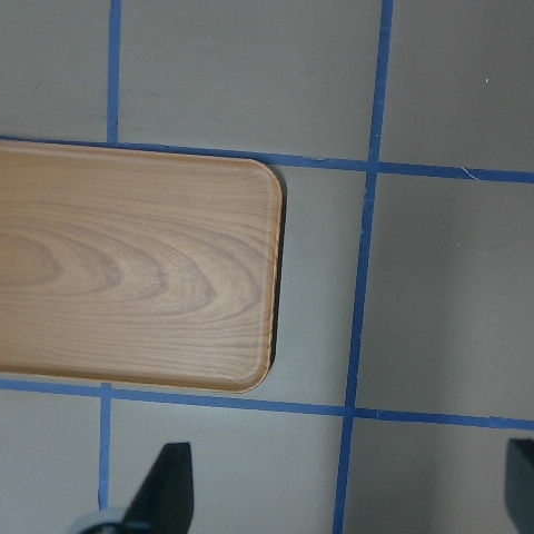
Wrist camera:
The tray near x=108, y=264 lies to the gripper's left.
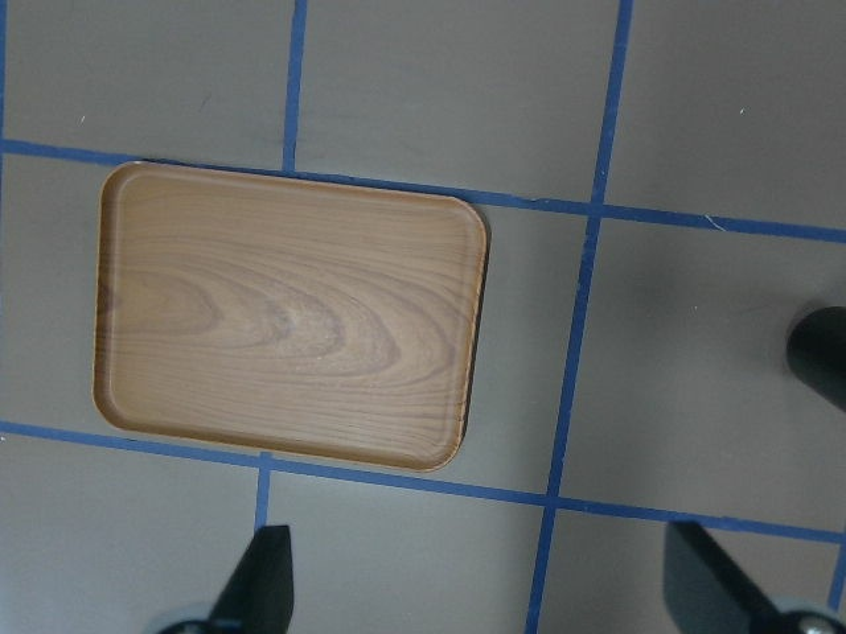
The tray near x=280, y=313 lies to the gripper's left.
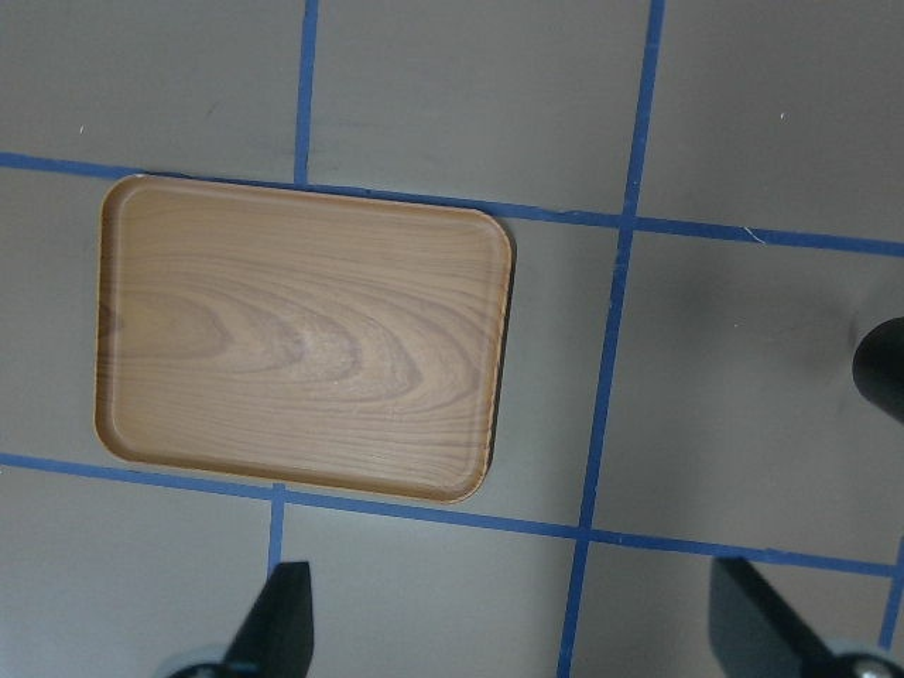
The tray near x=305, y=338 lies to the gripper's left.
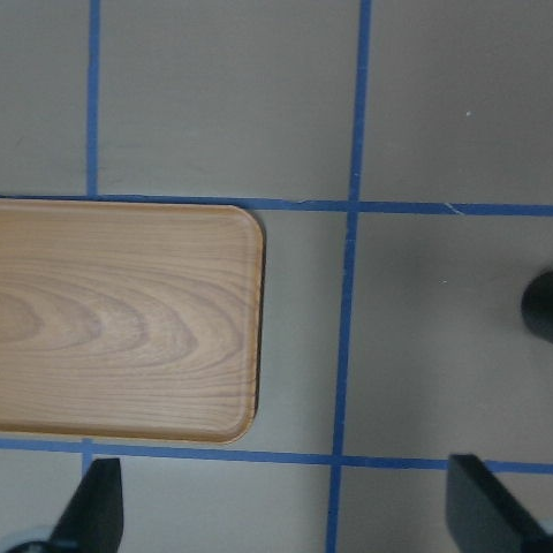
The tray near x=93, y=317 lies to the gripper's left.
